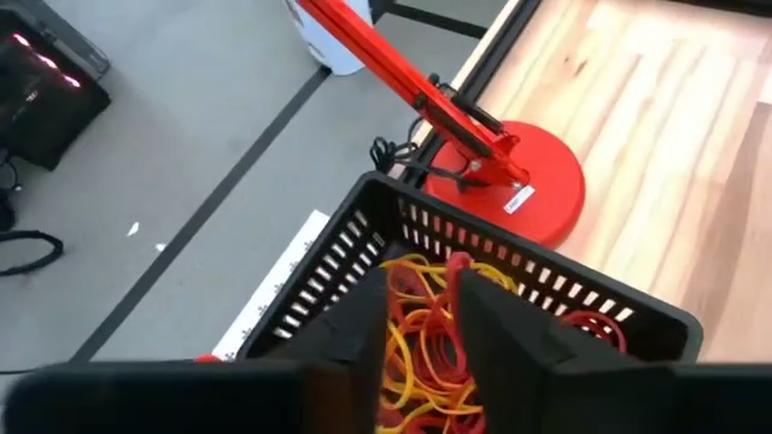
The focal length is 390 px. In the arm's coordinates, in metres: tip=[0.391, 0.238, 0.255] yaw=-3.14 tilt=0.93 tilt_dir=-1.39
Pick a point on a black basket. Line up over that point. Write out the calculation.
Black basket: pixel (363, 246)
Spot straight below the gripper: (457, 362)
Gap right in the image ≈ -0.044 m
Gap up in the image ≈ 0.059 m
Image right, in the arm's axes = (cos(yaw), sin(yaw)) = (cos(-3.14), sin(-3.14)) = (-1.000, -0.002)
Image up, in the arm's axes = (-sin(yaw), cos(yaw)) = (0.002, -1.000)
Move = gap right × image right + gap up × image up = -0.044 × (-1.000, -0.002) + 0.059 × (0.002, -1.000) = (0.044, -0.059) m
Goal = tip + move = (0.391, 0.238) + (0.044, -0.059) = (0.435, 0.179) m
Length of the move = √(0.044² + (-0.059)²) = 0.074 m
Lined up to begin with (within 0.02 m)? 0.074 ≥ 0.02, so no
